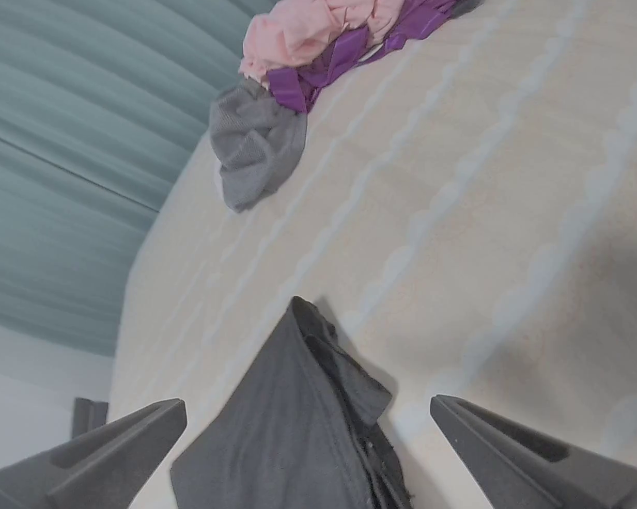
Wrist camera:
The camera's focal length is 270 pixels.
proximity winner pixel (229, 212) vs pixel (441, 399) ... Pixel (441, 399)
distant one of pixel (451, 43), pixel (148, 136) ... Pixel (148, 136)
sensor-to-pixel (336, 81) distance ... 34.9 centimetres
